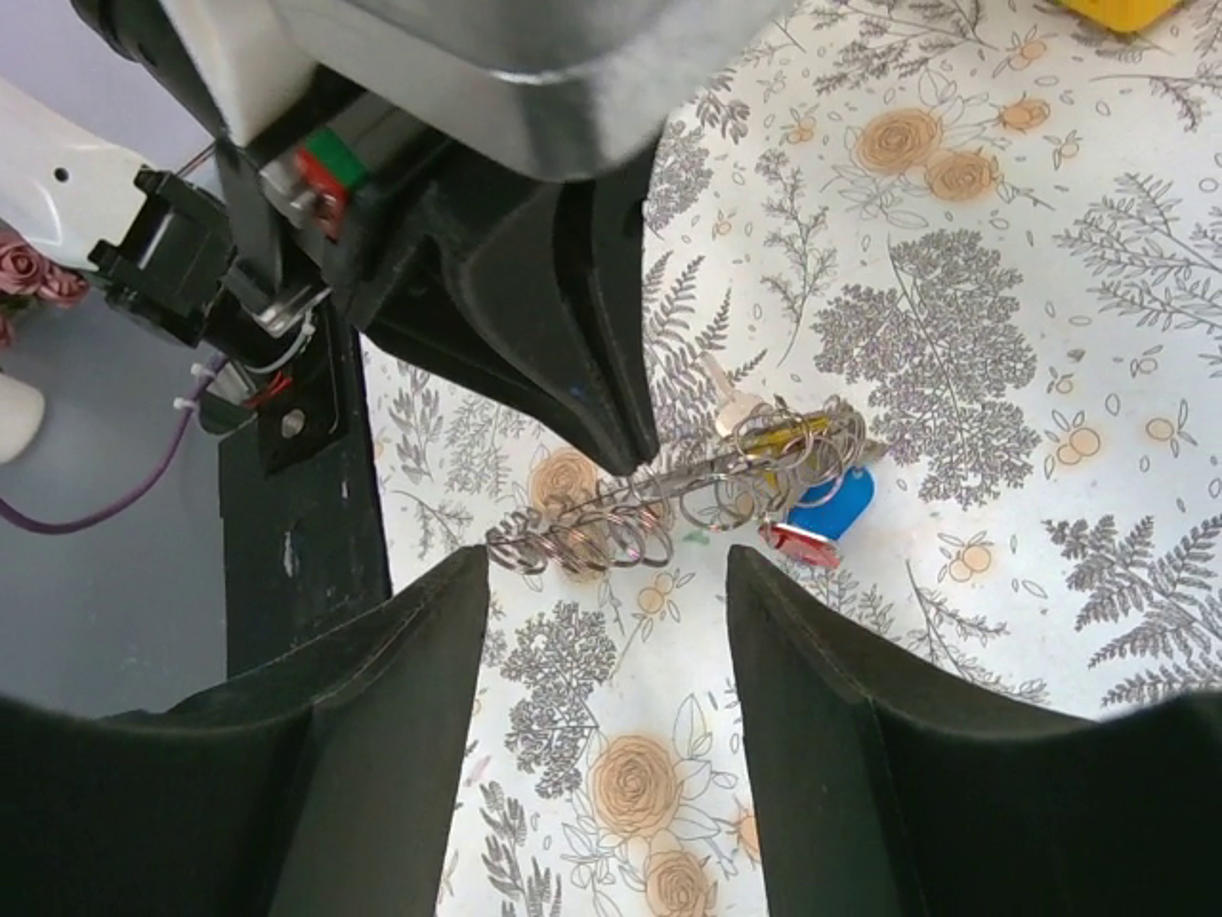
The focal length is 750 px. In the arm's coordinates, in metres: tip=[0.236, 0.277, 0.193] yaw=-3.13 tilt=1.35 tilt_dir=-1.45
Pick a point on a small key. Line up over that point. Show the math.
Small key: pixel (736, 405)
Going straight down, the gripper lands at: (804, 696)
Offset right in the image ≈ -0.017 m
Offset up in the image ≈ 0.133 m
Image right, in the arm's axes = (cos(yaw), sin(yaw)) = (cos(-3.13), sin(-3.13)) = (-1.000, -0.012)
Image up, in the arm's axes = (-sin(yaw), cos(yaw)) = (0.012, -1.000)
Move = offset right * image right + offset up * image up = -0.017 * (-1.000, -0.012) + 0.133 * (0.012, -1.000) = (0.019, -0.133) m
Target = tip + move = (0.236, 0.277) + (0.019, -0.133) = (0.255, 0.144) m
Length of the move = sqrt(0.019^2 + (-0.133)^2) = 0.134 m
Lined up before moving (within 0.02 m)? 0.134 >= 0.02, so no
